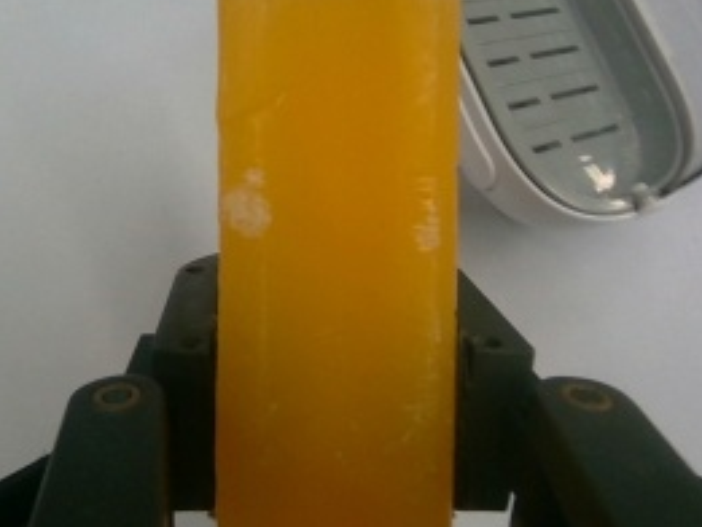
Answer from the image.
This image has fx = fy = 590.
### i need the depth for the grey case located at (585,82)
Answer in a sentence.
Its depth is about 220 mm.

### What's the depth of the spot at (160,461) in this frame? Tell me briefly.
Maybe 59 mm.

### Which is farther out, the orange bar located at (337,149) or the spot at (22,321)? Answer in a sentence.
The farther one is the spot at (22,321).

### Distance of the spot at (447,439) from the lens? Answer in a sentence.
It's about 78 mm away.

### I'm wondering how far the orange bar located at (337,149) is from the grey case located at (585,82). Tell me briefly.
Straight line: 176 mm.

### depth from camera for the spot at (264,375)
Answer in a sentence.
The camera is 73 mm from the spot at (264,375).

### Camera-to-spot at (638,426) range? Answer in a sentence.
It's 71 mm away.

